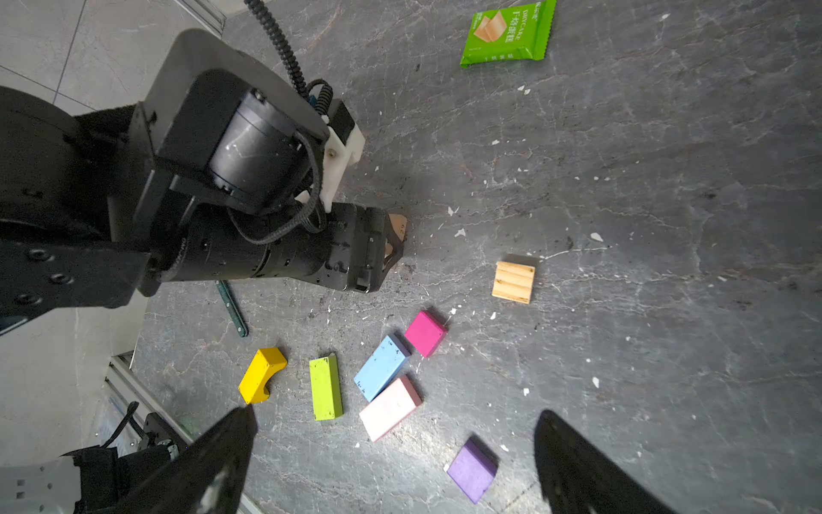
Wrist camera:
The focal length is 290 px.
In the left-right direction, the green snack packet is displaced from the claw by 12 cm to the right.
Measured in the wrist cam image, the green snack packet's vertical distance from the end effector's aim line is 14 cm up.
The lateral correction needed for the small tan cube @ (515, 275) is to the right.
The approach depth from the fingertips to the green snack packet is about 28 cm.
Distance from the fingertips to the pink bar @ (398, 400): 19 cm.
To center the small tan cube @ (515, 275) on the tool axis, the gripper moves 10 cm to the right and 3 cm down.
